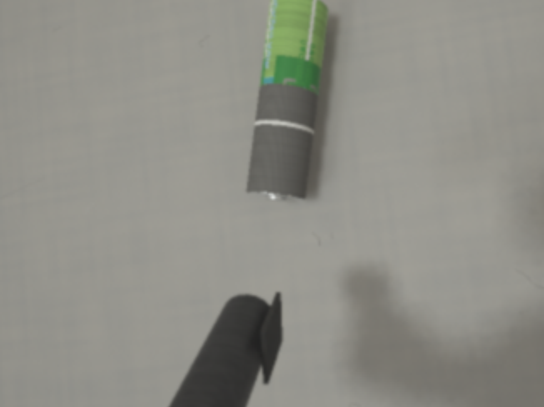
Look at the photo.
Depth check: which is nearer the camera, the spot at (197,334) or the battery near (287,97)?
The battery near (287,97) is closest.
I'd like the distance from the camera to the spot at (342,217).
It's about 18.6cm away.
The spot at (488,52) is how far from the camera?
That's 17.3cm.
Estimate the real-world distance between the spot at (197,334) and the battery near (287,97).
About 9.6cm, straight-line.
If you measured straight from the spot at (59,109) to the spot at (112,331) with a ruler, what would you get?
About 9.3cm apart.
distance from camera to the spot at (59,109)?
Close to 23.0cm.
